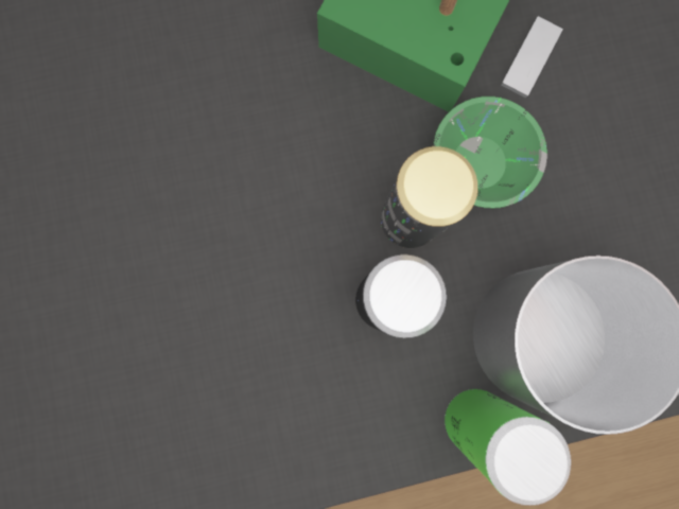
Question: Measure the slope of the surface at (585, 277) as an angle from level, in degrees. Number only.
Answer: 90

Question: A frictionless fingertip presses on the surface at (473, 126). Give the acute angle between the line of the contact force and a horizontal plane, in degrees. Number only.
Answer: 33

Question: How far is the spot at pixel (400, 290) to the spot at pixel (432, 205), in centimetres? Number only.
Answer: 5.9

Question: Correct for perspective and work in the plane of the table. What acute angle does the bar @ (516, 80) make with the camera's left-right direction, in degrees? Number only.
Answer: 62

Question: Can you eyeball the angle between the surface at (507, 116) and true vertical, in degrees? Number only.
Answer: 27

